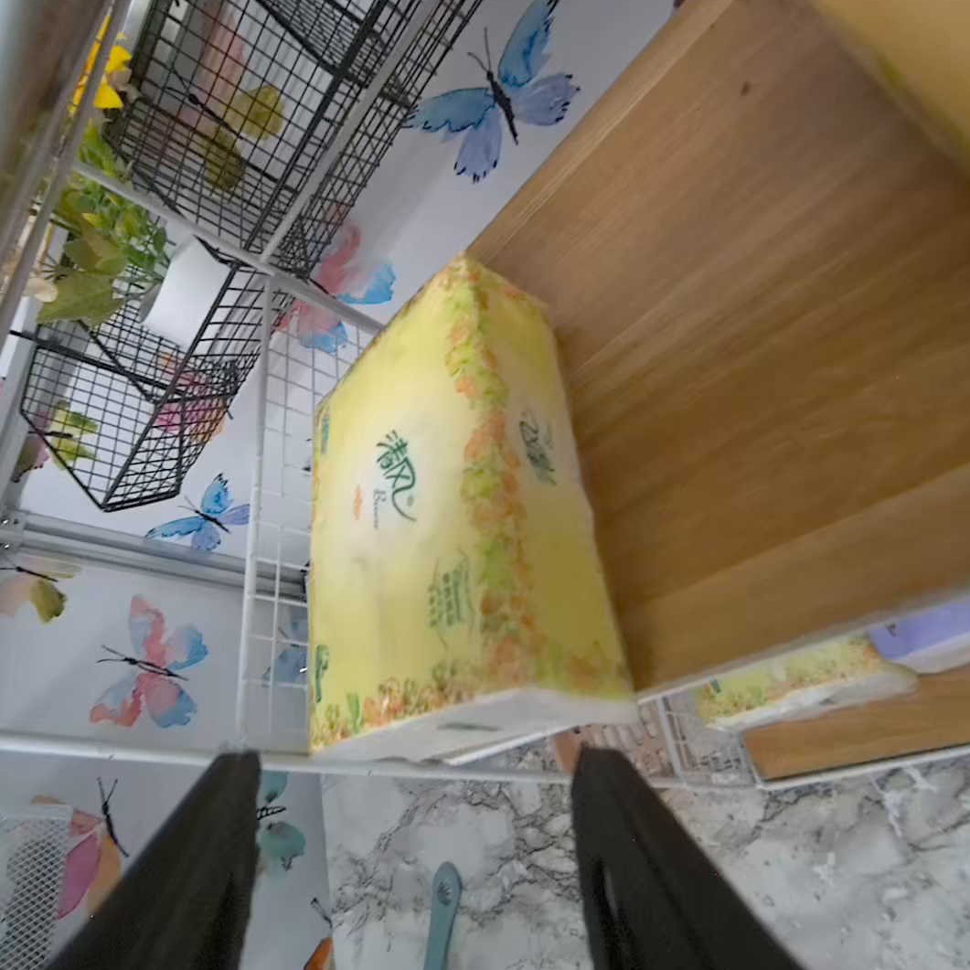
How far must you still advance to be level with the yellow-green tissue pack located at x=459, y=515? No need to be exact.
7 centimetres
Does the yellow-green tissue pack located at x=459, y=515 lie on the left-hand or right-hand side of the gripper?
Right
